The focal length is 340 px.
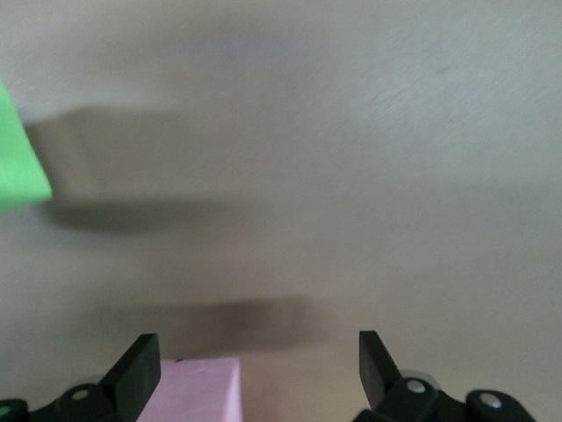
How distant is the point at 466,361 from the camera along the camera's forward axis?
23.3cm

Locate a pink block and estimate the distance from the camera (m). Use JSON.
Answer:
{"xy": [197, 387], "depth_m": 0.191}

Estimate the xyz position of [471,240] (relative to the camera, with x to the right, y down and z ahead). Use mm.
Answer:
(122, 18, 219)

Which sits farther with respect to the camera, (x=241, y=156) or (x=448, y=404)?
(x=241, y=156)

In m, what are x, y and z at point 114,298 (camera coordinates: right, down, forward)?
(-0.111, 0.057, 0.222)

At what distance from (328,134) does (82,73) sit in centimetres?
15.1

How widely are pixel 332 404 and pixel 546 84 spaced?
0.248 meters

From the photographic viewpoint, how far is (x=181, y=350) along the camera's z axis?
0.751ft

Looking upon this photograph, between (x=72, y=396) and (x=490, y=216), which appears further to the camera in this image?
(x=490, y=216)

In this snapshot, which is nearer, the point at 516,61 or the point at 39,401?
the point at 516,61

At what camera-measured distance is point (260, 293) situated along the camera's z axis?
223 millimetres

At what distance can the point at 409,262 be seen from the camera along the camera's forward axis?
22.1 centimetres

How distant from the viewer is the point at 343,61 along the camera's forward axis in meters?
0.200

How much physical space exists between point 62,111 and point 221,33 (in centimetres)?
10.6

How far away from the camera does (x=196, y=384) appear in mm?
195

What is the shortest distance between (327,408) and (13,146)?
0.252 metres

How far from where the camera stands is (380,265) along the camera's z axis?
0.724 ft

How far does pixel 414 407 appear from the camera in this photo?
0.095m
